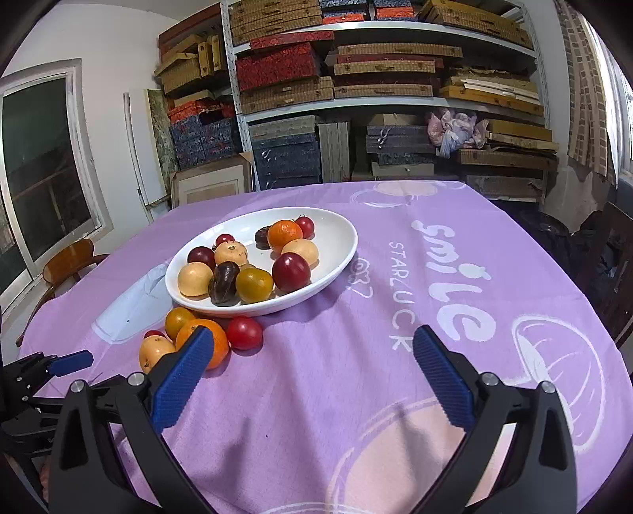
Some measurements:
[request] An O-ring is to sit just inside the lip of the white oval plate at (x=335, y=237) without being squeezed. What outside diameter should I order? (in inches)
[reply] 9.8
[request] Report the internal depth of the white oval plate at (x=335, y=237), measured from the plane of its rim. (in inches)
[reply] 1.2
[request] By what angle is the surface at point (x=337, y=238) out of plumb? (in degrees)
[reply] 55
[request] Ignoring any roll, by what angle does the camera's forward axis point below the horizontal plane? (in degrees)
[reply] 31
